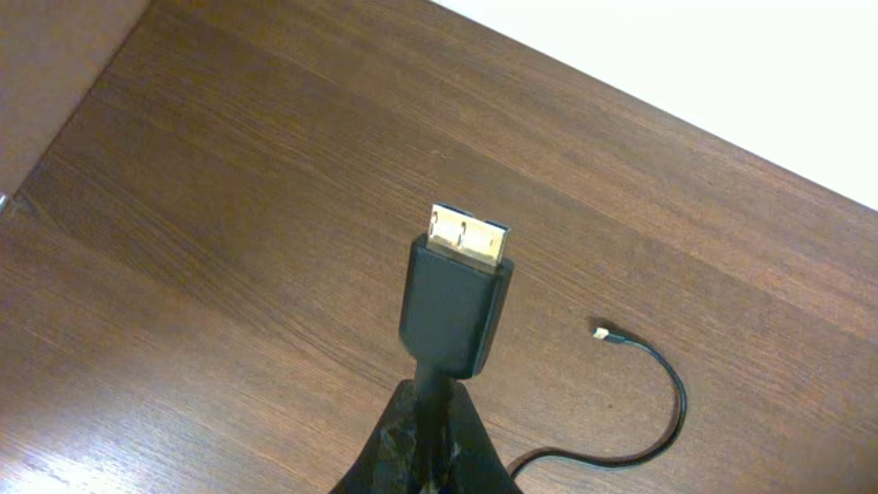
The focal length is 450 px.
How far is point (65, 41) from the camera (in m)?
0.441
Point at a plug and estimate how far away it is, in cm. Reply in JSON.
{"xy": [458, 276], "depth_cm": 7.9}
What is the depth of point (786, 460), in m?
0.451
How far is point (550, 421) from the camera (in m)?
0.447
